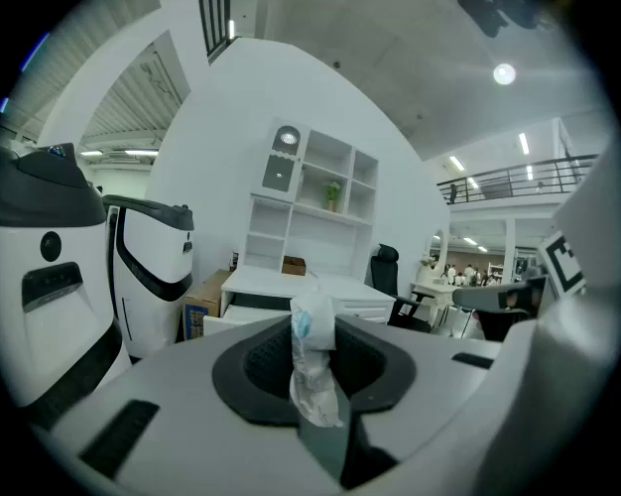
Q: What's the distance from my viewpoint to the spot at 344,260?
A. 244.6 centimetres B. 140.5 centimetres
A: B
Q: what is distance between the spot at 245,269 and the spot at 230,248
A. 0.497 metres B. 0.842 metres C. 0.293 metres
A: C
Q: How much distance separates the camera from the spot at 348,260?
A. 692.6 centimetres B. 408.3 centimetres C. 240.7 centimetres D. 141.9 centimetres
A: D
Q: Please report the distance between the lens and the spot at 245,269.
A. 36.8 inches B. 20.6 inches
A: A
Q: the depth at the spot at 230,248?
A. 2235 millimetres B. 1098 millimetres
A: B
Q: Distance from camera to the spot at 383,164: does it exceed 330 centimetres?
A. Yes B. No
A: B
